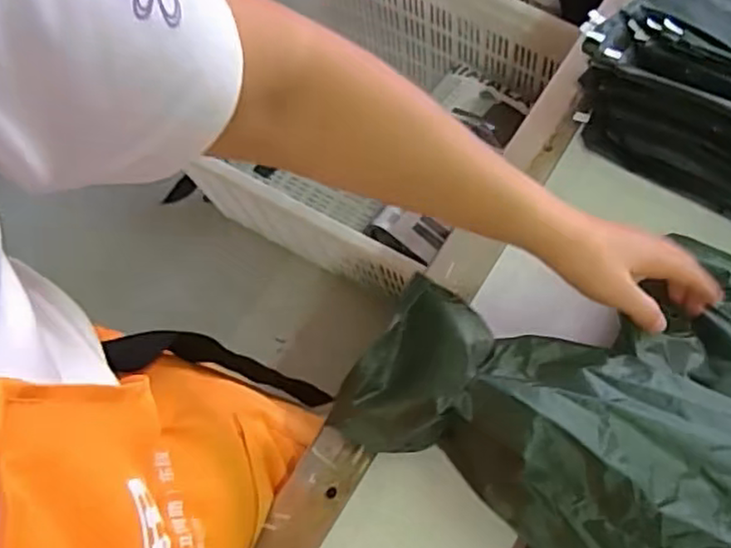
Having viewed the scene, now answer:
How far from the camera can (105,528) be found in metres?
0.256

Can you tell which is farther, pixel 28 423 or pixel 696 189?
pixel 696 189

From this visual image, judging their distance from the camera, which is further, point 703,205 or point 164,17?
point 703,205

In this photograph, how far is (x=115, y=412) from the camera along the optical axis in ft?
0.917

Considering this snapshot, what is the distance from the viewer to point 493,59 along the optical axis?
135.6 cm

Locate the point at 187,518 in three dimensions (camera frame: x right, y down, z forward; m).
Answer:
(-0.102, 0.146, 0.406)

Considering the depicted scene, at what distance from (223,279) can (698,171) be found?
46.73 inches

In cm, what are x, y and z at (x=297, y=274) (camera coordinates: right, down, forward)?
(-13.9, 0.6, 155.5)

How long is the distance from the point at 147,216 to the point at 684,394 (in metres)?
1.406

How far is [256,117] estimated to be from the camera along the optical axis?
0.357 meters

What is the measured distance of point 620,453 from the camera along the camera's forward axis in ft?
1.239

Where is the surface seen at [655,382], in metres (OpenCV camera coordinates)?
(0.196, 0.072, 0.409)

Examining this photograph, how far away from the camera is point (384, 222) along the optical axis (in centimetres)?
119.9

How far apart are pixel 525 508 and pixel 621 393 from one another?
0.326ft

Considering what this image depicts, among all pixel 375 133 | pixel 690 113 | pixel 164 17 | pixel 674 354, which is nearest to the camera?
pixel 164 17

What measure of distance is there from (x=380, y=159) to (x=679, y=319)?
273mm

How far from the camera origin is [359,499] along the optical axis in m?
0.496

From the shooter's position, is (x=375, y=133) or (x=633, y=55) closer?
(x=375, y=133)

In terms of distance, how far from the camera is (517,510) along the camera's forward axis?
40.0cm

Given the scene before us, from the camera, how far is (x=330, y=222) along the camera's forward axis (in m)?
1.088

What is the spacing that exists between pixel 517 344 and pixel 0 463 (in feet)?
1.005

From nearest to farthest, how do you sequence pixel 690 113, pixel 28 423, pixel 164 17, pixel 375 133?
1. pixel 28 423
2. pixel 164 17
3. pixel 375 133
4. pixel 690 113

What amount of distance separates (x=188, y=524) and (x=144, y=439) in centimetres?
12.0
